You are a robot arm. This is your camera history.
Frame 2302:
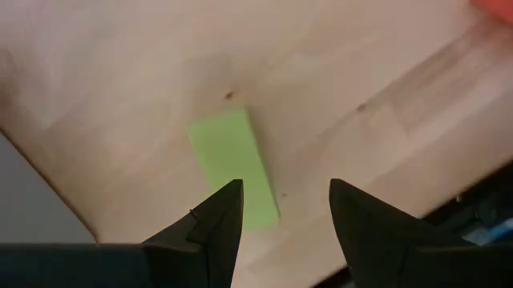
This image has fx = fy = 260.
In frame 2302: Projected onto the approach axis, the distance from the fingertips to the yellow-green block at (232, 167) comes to 0.033 m.
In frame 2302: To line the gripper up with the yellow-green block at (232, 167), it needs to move 0.025 m to the left.
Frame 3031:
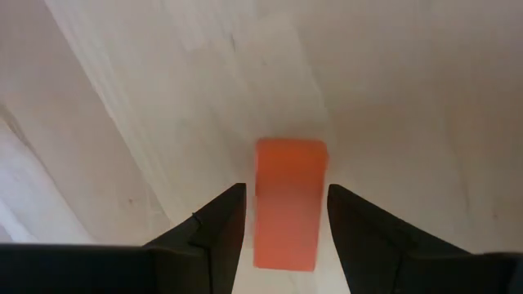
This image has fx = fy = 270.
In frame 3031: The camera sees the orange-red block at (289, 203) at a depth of 0.120 m.
